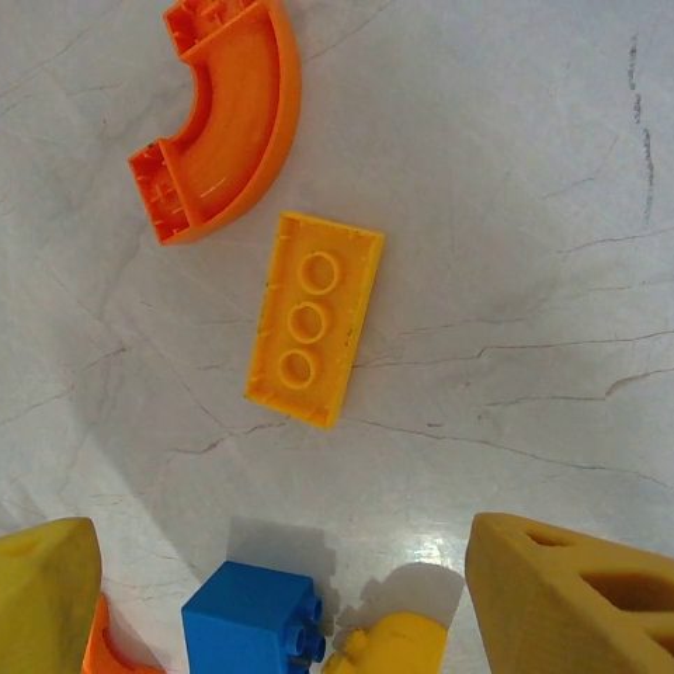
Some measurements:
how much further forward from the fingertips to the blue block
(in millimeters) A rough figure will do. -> 57 millimetres
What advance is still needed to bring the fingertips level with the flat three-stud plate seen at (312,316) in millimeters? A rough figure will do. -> 93 millimetres
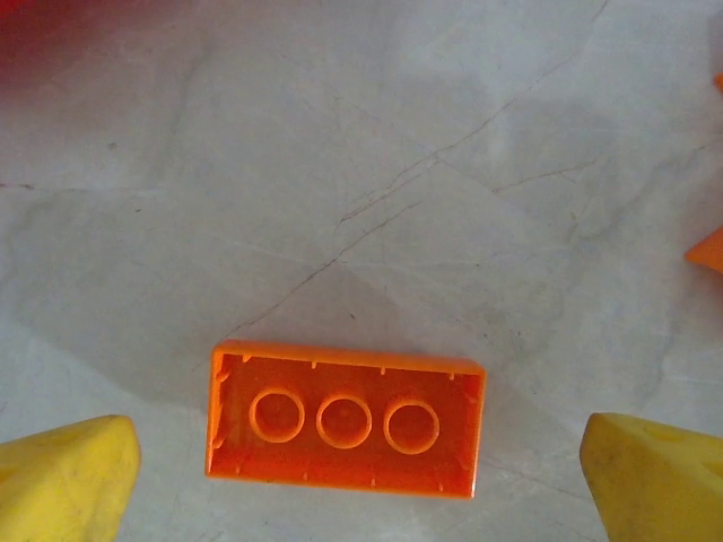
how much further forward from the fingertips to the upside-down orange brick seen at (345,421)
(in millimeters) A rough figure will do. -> 13 millimetres
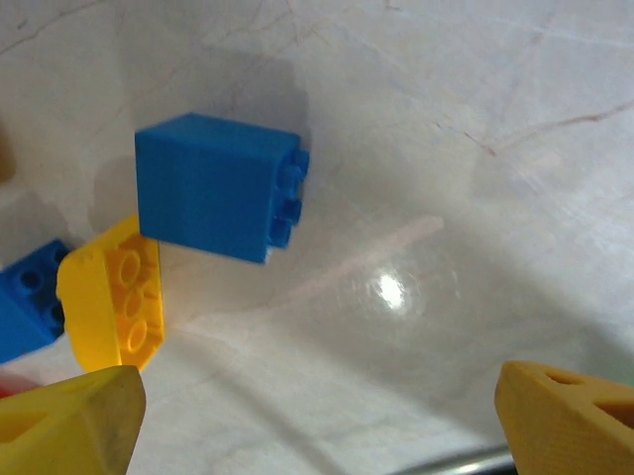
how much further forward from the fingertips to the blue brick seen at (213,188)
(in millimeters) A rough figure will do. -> 31 millimetres
